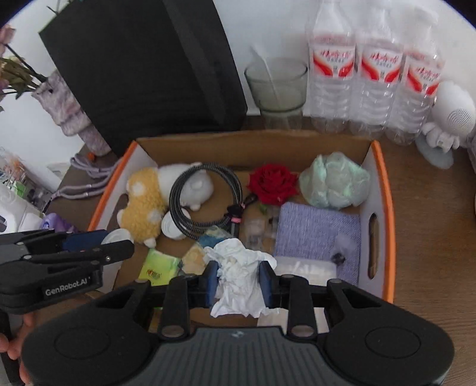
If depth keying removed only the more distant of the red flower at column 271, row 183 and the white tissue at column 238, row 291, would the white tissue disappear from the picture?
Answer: no
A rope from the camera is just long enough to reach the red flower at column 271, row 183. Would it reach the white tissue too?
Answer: yes
